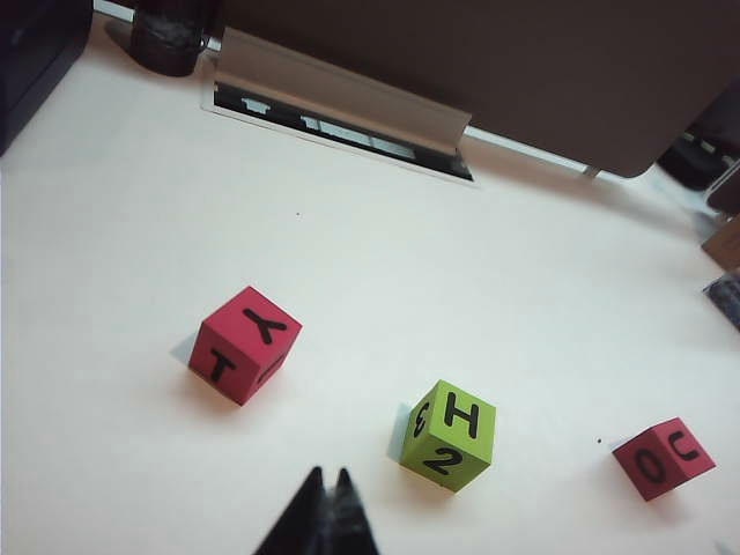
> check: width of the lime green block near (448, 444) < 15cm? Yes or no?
yes
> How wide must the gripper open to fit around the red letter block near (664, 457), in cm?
6.8cm
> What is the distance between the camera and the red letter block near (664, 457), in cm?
46.1cm
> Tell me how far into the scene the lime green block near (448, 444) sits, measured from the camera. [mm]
366mm
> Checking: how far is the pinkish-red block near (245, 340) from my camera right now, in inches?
13.7in
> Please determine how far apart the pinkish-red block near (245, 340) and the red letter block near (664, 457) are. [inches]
14.7in
